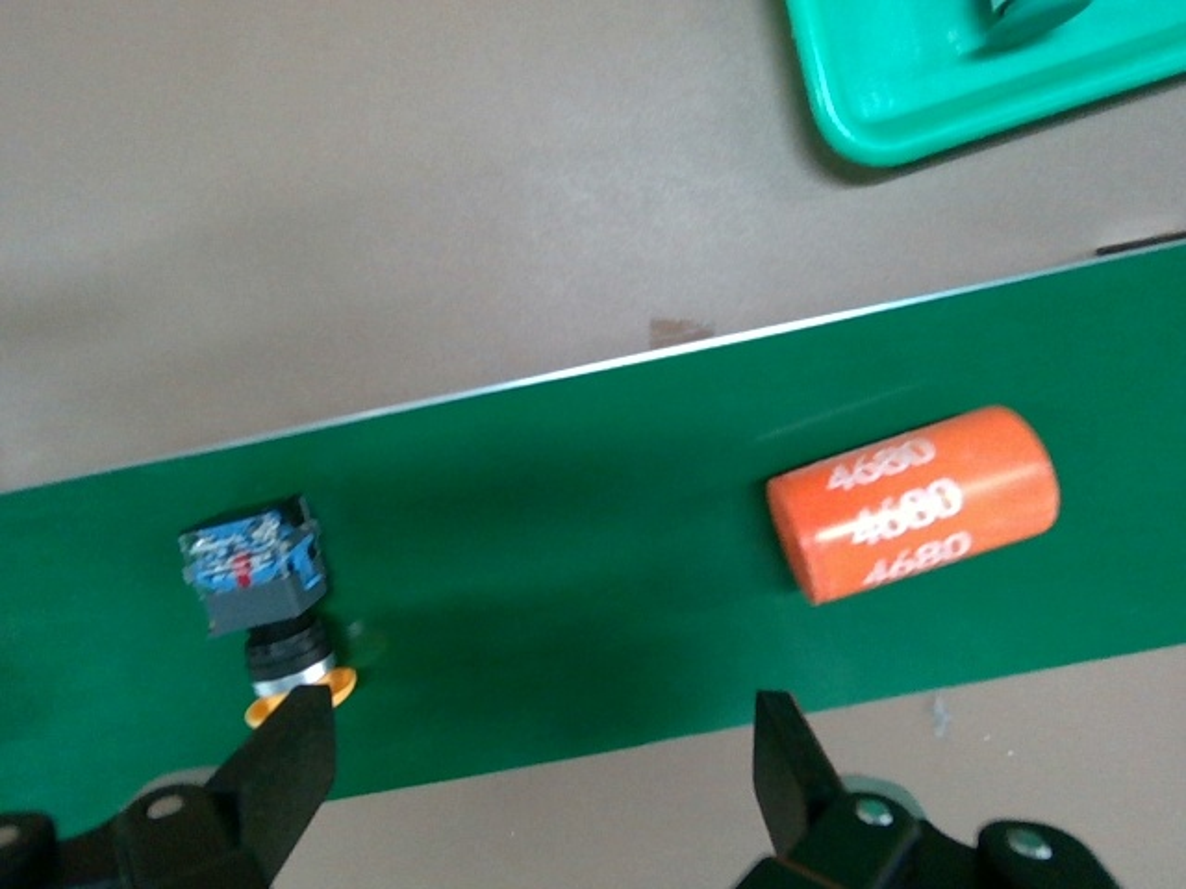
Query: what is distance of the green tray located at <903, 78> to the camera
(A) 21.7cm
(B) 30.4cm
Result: (B) 30.4cm
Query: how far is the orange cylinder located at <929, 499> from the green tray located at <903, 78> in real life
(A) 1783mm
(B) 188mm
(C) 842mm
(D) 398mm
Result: (B) 188mm
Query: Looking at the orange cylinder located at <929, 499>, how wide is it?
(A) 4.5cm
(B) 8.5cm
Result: (A) 4.5cm
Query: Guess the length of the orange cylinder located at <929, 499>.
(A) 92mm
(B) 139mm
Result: (A) 92mm
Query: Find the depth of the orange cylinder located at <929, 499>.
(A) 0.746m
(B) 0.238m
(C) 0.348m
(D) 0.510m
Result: (B) 0.238m
